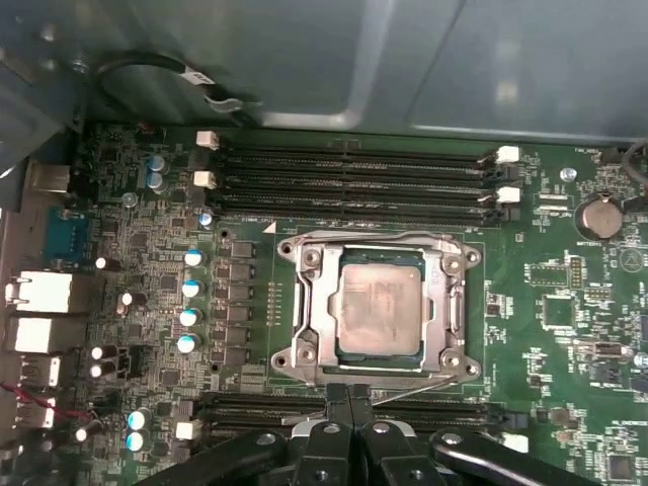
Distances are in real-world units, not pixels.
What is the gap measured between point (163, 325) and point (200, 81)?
0.379ft

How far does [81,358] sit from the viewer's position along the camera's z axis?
19.3 cm

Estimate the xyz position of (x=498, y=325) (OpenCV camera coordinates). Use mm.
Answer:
(89, 39, 201)

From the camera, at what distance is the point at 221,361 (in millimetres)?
195

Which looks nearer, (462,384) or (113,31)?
(113,31)

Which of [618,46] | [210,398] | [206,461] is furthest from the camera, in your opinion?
[210,398]

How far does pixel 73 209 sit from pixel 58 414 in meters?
0.097

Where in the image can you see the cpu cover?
(317, 303)

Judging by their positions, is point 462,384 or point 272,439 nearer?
point 272,439

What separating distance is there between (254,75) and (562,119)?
14.6 cm

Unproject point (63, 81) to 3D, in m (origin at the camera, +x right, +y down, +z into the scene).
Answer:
(-0.101, -0.065, 0.156)

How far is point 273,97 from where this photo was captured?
191 millimetres

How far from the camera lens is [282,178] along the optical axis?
0.207m

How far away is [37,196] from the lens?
7.14 inches

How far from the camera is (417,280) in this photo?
194 millimetres

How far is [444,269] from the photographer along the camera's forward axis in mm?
198

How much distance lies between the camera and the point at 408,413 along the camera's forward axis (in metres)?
0.190

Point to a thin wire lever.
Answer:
[422, 388]

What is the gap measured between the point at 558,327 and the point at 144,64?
0.224 meters
